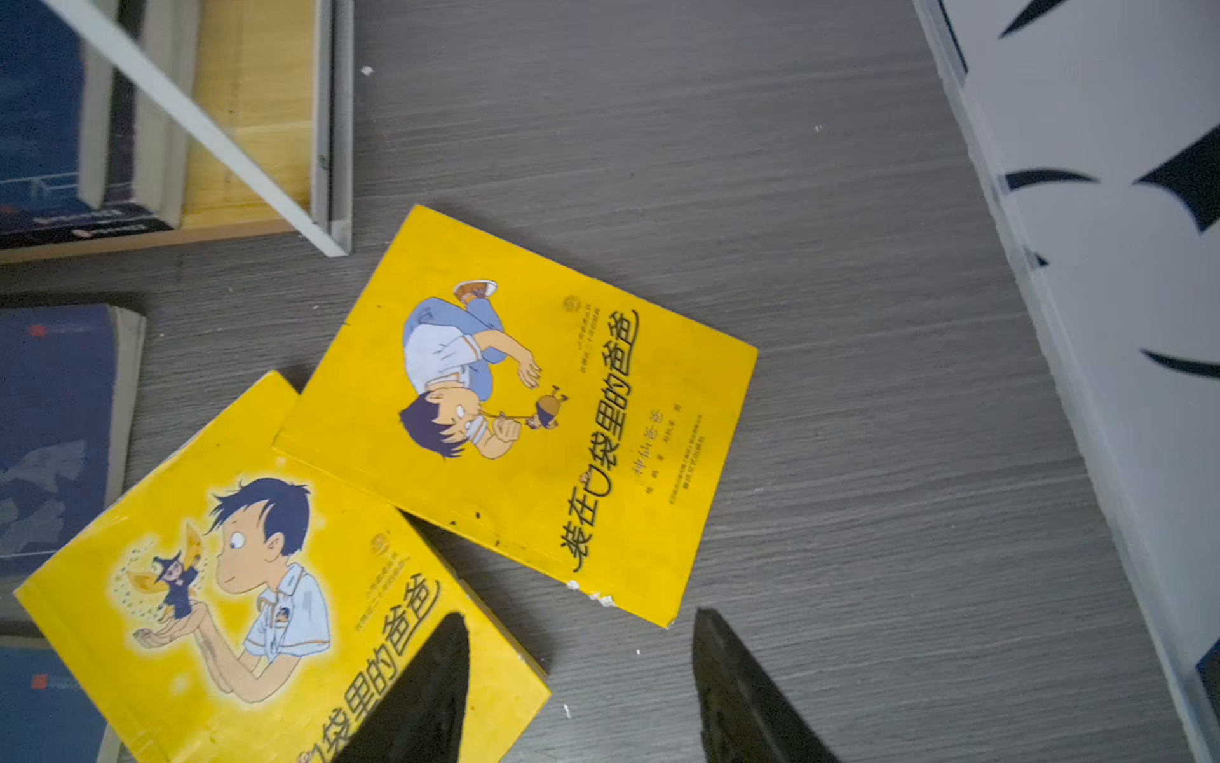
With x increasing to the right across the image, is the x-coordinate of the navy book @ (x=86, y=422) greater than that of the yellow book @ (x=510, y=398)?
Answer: No
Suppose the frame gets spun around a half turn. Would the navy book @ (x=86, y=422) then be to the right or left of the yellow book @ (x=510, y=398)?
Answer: Right
